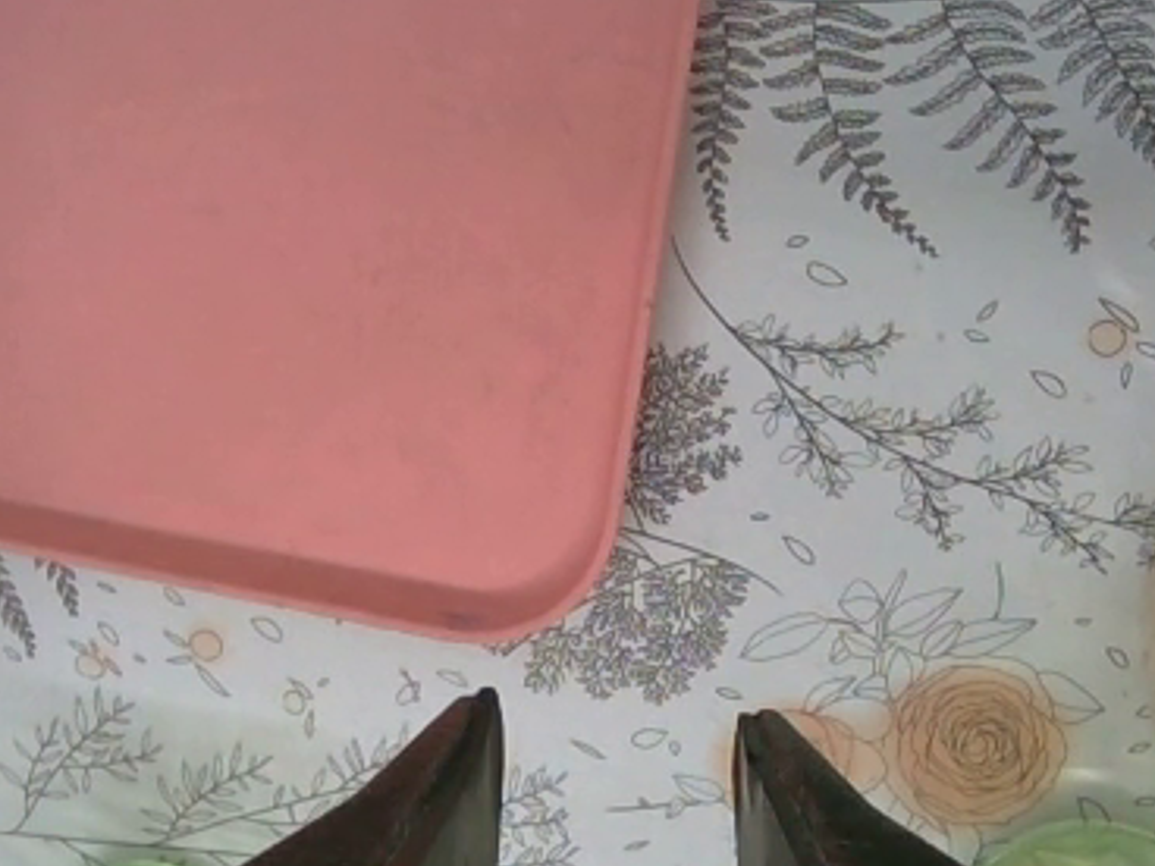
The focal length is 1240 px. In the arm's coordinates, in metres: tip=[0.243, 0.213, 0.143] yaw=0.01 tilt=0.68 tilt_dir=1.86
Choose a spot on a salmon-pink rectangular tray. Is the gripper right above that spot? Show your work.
Salmon-pink rectangular tray: at (155, 202)
Going straight down, the gripper lands at: (751, 538)
Offset right in the image ≈ -0.137 m
Offset up in the image ≈ 0.072 m
Image right, in the arm's axes = (cos(yaw), sin(yaw)) = (cos(0.01), sin(0.01)) = (1.000, 0.010)
Image up, in the arm's axes = (-sin(yaw), cos(yaw)) = (-0.010, 1.000)
Move = offset right * image right + offset up * image up = -0.137 * (1.000, 0.010) + 0.072 * (-0.010, 1.000) = (-0.138, 0.071) m
Goal = tip + move = (0.243, 0.213) + (-0.138, 0.071) = (0.105, 0.284) m
Distance to move = sqrt((-0.138)^2 + 0.071^2) = 0.155 m
Lined up (within 0.02 m)? 0.155 >= 0.02, so no
